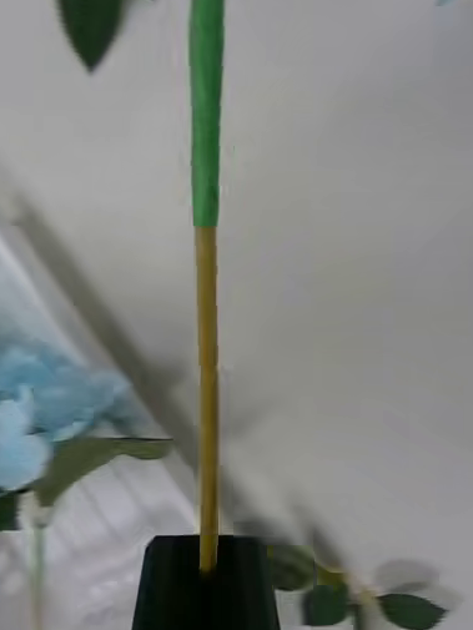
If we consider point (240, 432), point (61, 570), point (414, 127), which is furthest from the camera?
point (61, 570)

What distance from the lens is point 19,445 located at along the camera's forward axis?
270 millimetres

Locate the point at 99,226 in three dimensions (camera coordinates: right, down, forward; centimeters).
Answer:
(-10.2, -6.6, 35.7)

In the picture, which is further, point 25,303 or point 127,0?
point 25,303

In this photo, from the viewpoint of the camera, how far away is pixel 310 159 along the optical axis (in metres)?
0.292

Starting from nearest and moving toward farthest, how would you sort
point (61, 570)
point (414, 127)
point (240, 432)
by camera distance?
point (414, 127) → point (240, 432) → point (61, 570)

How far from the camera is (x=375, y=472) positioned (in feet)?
1.095

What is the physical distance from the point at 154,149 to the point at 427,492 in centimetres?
28.9

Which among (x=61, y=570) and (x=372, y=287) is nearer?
(x=372, y=287)

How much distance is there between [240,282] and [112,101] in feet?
0.494

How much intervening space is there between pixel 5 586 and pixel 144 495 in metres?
0.190

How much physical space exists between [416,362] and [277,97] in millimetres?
180

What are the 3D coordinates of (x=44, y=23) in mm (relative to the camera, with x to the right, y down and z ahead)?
(-133, -203, 326)

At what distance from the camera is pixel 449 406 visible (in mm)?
304

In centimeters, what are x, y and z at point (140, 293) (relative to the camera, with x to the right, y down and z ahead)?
(-7.1, -1.6, 36.0)

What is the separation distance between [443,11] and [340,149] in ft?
0.268

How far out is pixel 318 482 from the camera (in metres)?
0.351

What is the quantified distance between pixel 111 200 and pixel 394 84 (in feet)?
0.649

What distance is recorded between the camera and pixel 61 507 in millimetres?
441

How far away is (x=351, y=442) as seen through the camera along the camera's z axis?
0.334 meters

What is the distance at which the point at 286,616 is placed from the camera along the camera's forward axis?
1.304ft

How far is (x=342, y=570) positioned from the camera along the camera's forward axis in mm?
366

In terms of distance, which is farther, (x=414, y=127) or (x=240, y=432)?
(x=240, y=432)
